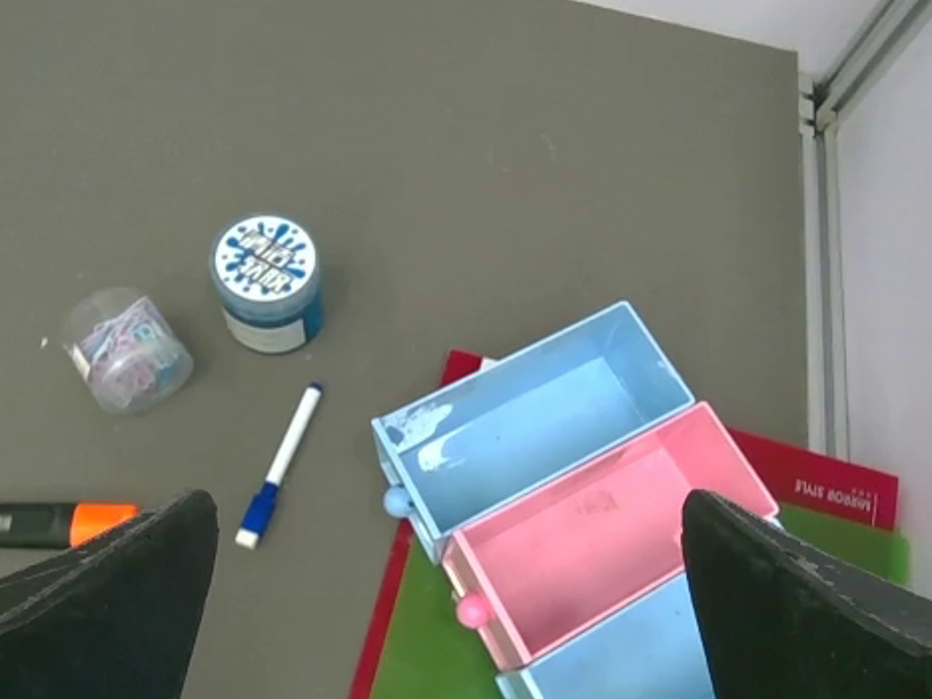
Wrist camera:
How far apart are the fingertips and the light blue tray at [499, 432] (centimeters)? 35.3 centimeters
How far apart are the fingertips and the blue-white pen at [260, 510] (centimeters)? 34.4 centimeters
